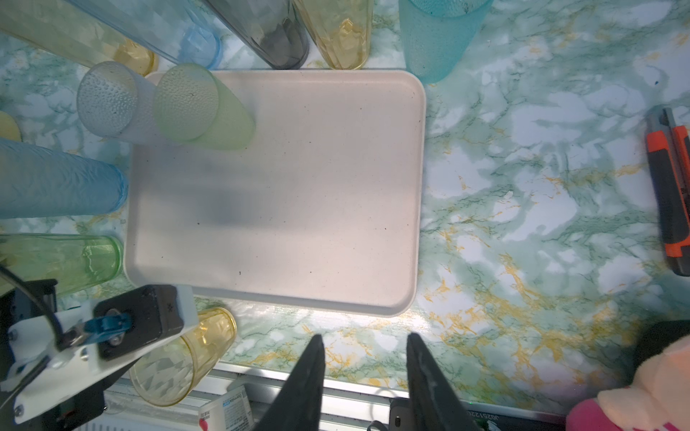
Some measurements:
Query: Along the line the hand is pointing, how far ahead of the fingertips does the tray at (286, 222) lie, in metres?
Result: About 0.205 m
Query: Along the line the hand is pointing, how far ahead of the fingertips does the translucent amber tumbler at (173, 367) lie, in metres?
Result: About 0.103 m
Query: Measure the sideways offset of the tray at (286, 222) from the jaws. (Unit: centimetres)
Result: Left by 9.4 cm
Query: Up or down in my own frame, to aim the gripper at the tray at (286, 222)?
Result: Down
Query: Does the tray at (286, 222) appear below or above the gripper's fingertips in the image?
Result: Above
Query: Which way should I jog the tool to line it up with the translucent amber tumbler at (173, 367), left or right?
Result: Left
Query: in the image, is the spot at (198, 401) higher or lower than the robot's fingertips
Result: Lower
